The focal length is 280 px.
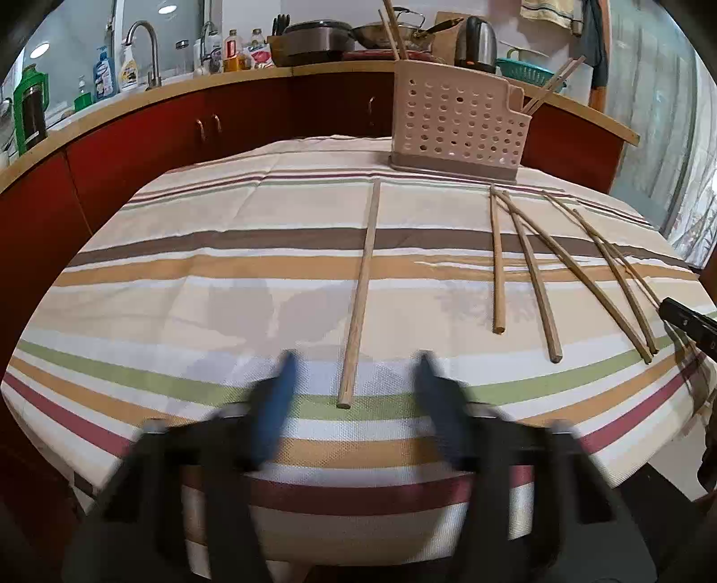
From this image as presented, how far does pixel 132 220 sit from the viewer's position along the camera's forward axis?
0.249m

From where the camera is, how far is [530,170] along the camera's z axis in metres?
0.387

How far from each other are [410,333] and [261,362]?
79 mm

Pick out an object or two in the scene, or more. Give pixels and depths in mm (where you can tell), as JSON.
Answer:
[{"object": "wooden counter", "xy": [135, 96]}, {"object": "pink perforated utensil holder", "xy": [457, 123], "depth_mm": 276}]

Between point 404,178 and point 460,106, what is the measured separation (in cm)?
11.8

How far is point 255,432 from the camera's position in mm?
70

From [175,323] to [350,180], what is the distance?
0.231m

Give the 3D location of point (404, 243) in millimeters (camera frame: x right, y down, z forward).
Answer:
(34, -34, 203)

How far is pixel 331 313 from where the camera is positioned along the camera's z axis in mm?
153

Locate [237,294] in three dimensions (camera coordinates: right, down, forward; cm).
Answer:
(-7.6, 0.3, 16.1)

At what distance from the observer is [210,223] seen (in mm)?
228

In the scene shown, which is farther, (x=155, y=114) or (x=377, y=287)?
(x=155, y=114)

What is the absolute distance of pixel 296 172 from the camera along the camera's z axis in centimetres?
31.7

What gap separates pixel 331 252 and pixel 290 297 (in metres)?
0.050

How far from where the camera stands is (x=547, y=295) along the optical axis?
0.547 feet

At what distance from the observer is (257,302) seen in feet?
0.517

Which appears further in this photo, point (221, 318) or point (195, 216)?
point (195, 216)

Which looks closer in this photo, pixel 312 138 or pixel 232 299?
pixel 232 299
